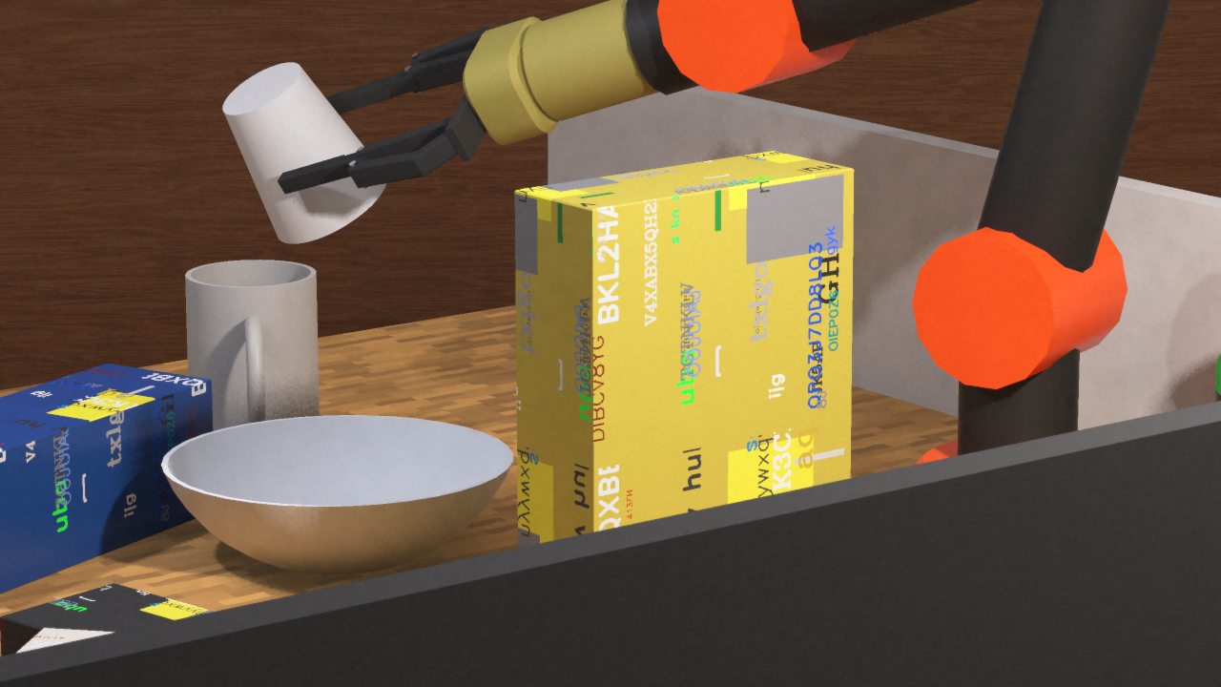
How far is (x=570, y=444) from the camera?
71.44 inches

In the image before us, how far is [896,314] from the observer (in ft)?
7.733

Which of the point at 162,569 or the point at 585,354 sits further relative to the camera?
the point at 162,569

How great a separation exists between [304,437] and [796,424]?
1.168 ft

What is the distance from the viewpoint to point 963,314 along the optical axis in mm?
2041

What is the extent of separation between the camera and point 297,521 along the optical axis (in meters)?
1.960

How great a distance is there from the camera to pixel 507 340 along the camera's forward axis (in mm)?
2522

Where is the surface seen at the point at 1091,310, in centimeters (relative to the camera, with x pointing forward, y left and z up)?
(205.3, -25.4, 1.7)

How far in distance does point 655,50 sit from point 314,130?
235mm

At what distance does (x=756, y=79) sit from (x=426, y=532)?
1.065 ft

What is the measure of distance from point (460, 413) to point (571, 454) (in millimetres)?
526

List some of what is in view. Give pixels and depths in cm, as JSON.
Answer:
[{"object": "box", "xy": [681, 340], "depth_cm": 182.2}, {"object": "cup", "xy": [292, 139], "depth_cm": 227.5}]

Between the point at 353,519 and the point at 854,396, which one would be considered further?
the point at 854,396

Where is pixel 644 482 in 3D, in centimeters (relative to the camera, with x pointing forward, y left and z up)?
(182.4, -1.6, -6.5)

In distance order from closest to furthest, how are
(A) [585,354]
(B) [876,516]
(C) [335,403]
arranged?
(B) [876,516]
(A) [585,354]
(C) [335,403]

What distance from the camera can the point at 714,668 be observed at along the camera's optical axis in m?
1.222

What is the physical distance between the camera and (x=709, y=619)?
1.216 metres

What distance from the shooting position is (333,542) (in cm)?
197.0
